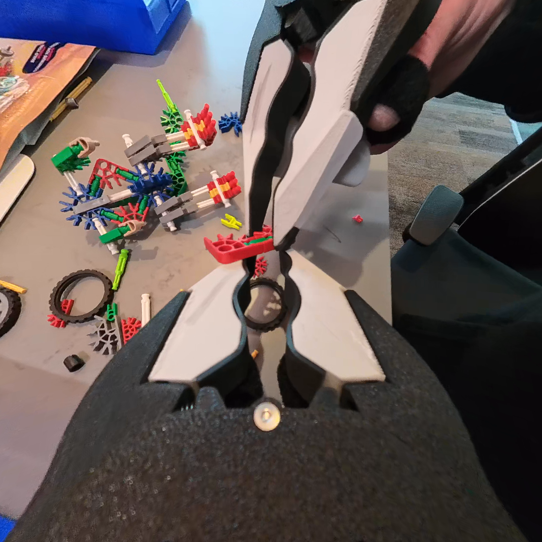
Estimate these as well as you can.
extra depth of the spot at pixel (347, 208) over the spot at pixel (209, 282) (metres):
0.14
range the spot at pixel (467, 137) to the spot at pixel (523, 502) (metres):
2.40
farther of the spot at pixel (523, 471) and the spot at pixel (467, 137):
spot at pixel (467, 137)
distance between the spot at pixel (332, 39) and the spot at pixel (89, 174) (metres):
0.27
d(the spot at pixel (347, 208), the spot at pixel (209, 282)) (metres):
0.19
